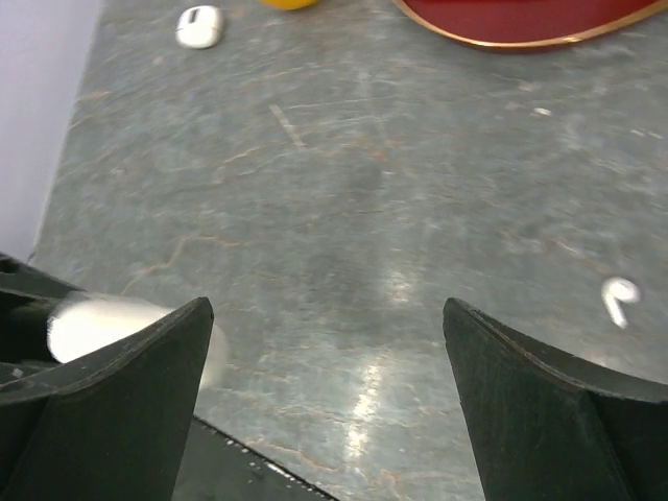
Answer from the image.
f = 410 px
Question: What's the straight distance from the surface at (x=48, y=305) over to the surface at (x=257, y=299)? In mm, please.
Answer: 240

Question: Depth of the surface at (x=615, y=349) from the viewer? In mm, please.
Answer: 275

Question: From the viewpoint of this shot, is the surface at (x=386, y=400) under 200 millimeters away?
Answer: No.

